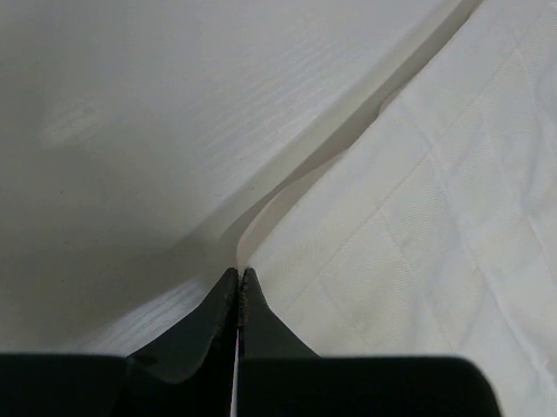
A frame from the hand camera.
- Tell me how far into the scene the spot at pixel column 292, row 87 sits, measured from the camera.
(a) 11in (b) 6in
- b
- distance from camera to the spot at pixel column 44, row 39?
(a) 3in (b) 5in
- b
- How far does the spot at pixel column 39, row 18 lie from the point of view of this shot?
(a) 4in (b) 16in (c) 7in (d) 11in
- a
- the spot at pixel column 316, row 41 further from lens than the spot at pixel column 159, row 107
(a) No (b) Yes
- b
